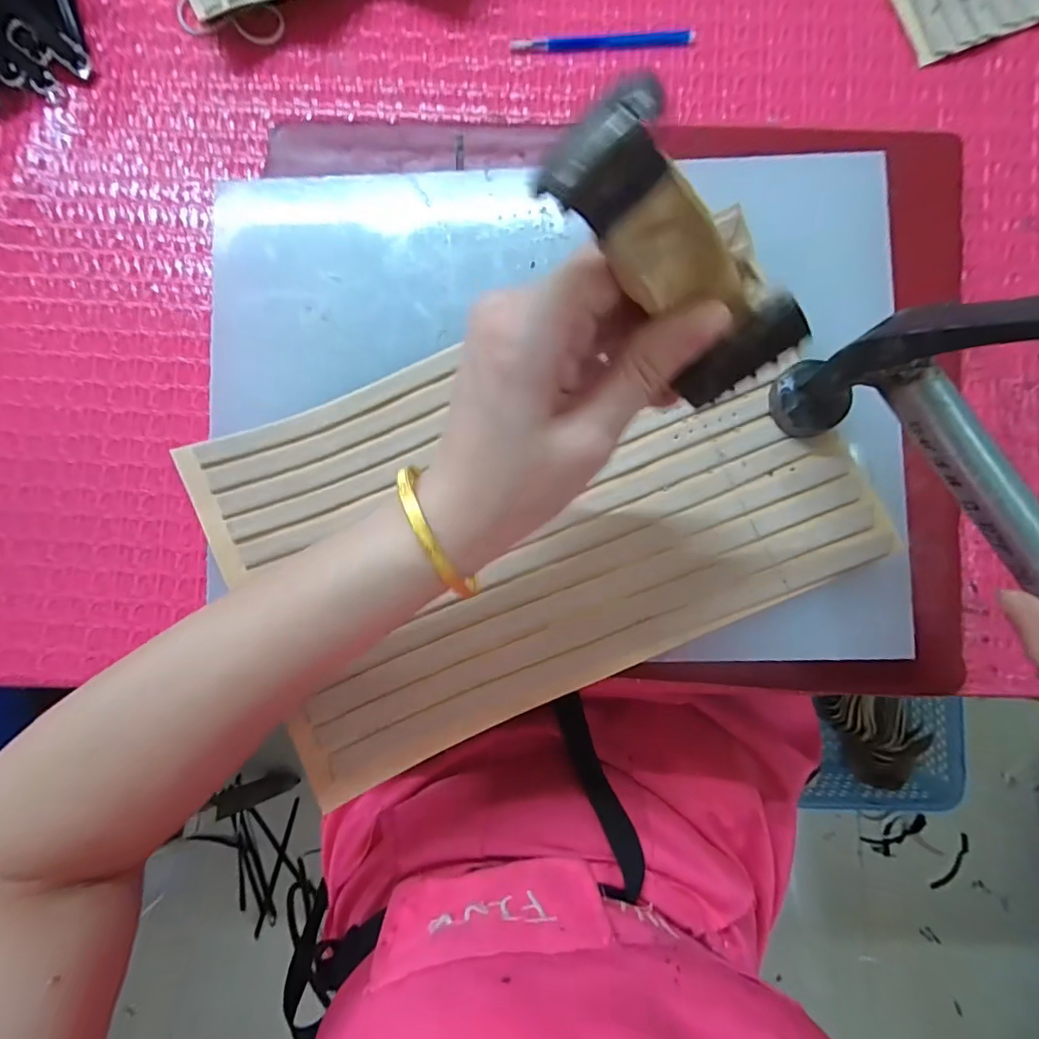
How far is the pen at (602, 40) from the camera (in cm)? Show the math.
Opposite edges: (510, 48), (694, 38)
True span across the view ≈ 11.4 cm
Apparent span = √((694 - 510)² + (48 - 38)²) = 184 px
Focal length ≈ 510 px
Distance from the camera = focal length × true span / apparent span = 510 × 11.4 / 184 = 31.6 cm
